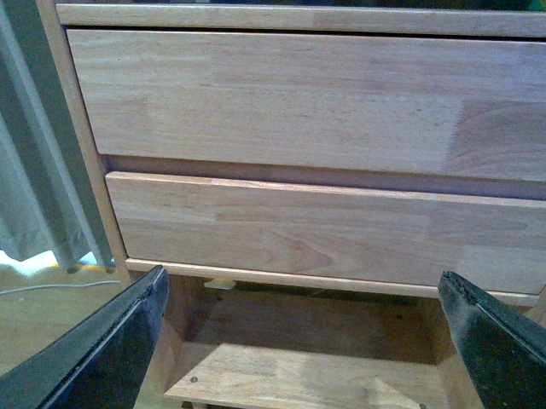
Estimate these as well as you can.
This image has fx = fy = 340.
In terms of distance from the camera, does the spot at pixel (400, 273) exceed the spot at pixel (486, 198)? Reply YES or NO. Answer: YES.
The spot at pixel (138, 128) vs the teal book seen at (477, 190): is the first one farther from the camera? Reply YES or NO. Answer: I can't find the teal book in this picture.
Say the depth of the spot at pixel (335, 184). In metres, please. Answer: The depth is 0.390 m.
